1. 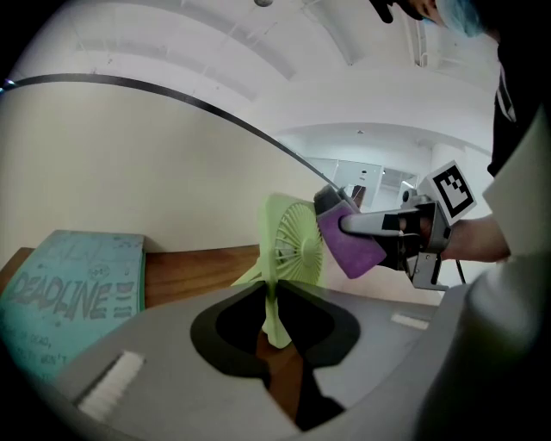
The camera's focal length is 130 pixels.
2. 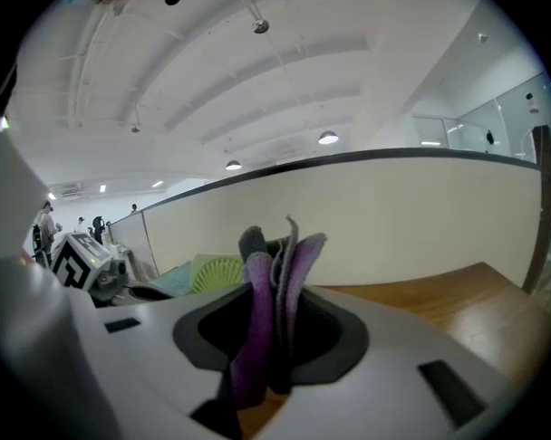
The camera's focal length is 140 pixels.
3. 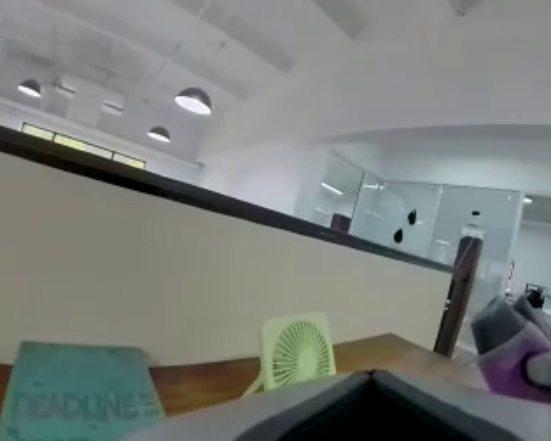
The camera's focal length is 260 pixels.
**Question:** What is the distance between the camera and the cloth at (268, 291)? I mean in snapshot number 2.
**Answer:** Approx. 9.1 centimetres.

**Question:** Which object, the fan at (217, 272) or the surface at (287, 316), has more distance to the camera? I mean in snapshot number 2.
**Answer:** The fan at (217, 272).

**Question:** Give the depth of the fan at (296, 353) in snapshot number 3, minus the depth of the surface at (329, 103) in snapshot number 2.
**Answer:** -251.0 centimetres.

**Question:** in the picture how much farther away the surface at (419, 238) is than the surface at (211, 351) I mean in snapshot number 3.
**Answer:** Approx. 321.5 centimetres.

